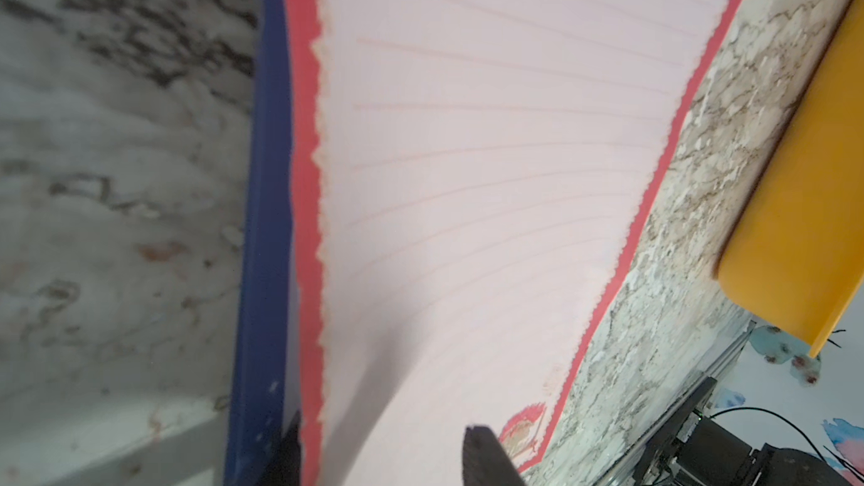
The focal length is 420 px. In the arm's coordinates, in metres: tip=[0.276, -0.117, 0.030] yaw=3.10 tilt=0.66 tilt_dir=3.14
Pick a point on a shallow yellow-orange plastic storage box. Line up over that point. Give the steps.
Shallow yellow-orange plastic storage box: at (780, 263)
Going straight down, the gripper lands at: (357, 406)
Gap right in the image: about 0.326 m
Gap up in the image: about -0.074 m (measured parallel to the ground, though from here the point appears above the landing spot)
Image right, in the arm's axes = (cos(yaw), sin(yaw)) = (cos(3.10), sin(3.10)) = (-0.999, 0.042)
Image up, in the arm's axes = (-sin(yaw), cos(yaw)) = (-0.042, -0.999)
Move = gap right * image right + gap up * image up = 0.326 * (-0.999, 0.042) + (-0.074) * (-0.042, -0.999) = (-0.323, 0.088) m
Goal = tip + move = (0.276, -0.117) + (-0.323, 0.088) = (-0.047, -0.029) m
Length of the move = sqrt((-0.323)^2 + 0.088^2) = 0.335 m
Lined up before moving (within 0.02 m)? 0.335 >= 0.02, so no
